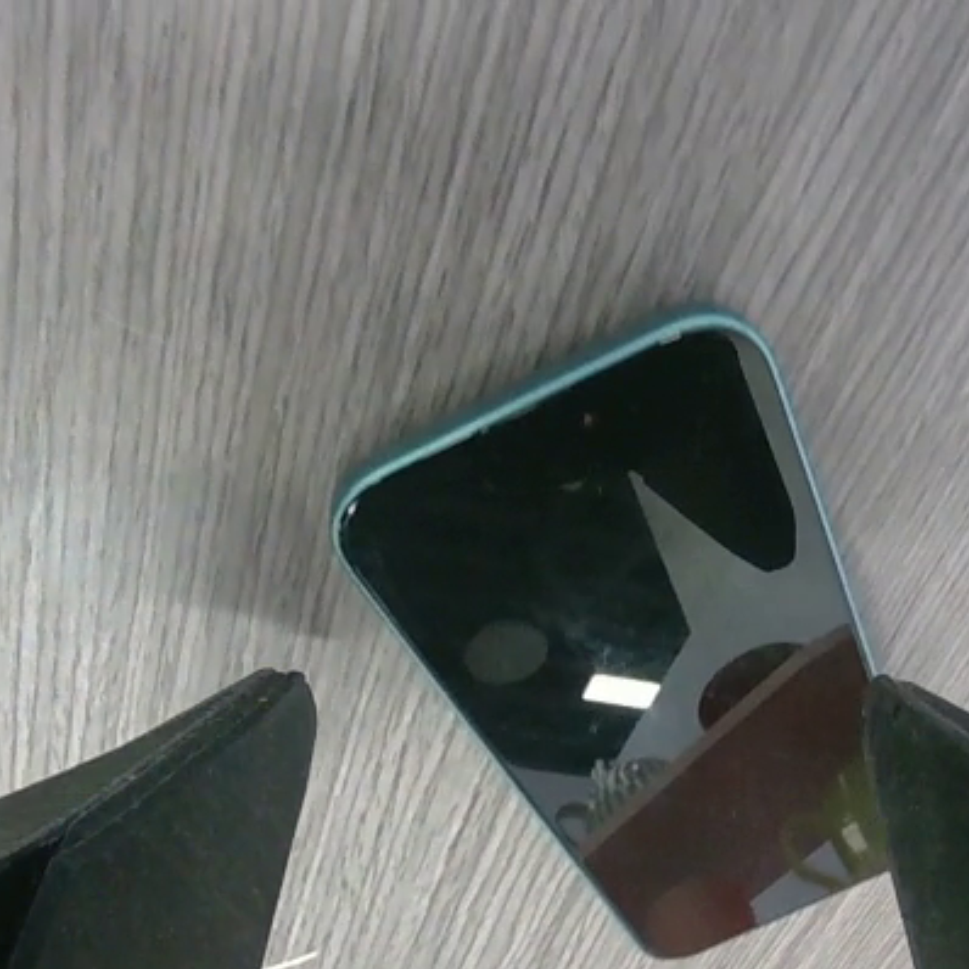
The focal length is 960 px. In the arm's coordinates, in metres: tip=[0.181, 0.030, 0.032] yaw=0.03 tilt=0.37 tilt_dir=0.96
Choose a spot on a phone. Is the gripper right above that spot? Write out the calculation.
Phone: at (600, 553)
Spot straight below the gripper: (562, 640)
Gap right in the picture ≈ 0.006 m
Gap up in the picture ≈ 0.016 m
Picture right, in the arm's axes = (cos(yaw), sin(yaw)) = (cos(0.03), sin(0.03)) = (1.000, 0.030)
Picture up, in the arm's axes = (-sin(yaw), cos(yaw)) = (-0.030, 1.000)
Move = gap right × picture right + gap up × picture up = 0.006 × (1.000, 0.030) + 0.016 × (-0.030, 1.000) = (0.006, 0.016) m
Goal = tip + move = (0.181, 0.030) + (0.006, 0.016) = (0.187, 0.046) m
Distance to move = √(0.006² + 0.016²) = 0.017 m
Lined up (within 0.02 m)? 0.017 < 0.02, so yes
